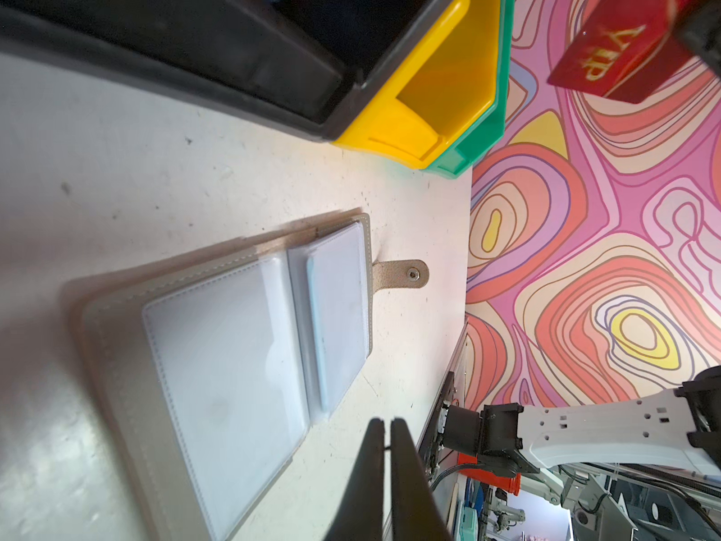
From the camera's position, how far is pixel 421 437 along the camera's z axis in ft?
1.396

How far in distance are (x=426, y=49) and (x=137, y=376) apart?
0.137 meters

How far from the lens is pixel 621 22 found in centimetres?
12.5

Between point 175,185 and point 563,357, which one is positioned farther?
point 563,357

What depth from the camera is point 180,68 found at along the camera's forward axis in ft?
0.225

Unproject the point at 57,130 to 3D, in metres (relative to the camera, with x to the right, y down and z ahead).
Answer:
(-0.071, -0.031, 0.078)

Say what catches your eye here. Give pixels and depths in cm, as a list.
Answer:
- red card [608,61]: 14.1 cm
- light blue card [322,318]: 16.1 cm

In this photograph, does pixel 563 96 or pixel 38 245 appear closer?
pixel 38 245

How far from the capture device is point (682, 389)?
0.288m

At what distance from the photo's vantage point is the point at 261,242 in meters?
0.137

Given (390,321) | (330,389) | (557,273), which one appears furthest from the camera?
(557,273)

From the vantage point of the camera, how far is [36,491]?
0.083 m

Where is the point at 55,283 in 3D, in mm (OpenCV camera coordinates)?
(-74, 3, 81)

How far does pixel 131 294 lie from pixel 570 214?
715 mm

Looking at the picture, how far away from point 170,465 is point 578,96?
0.744 m

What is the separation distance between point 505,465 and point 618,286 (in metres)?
0.428

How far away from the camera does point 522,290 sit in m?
0.671

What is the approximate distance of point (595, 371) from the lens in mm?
637
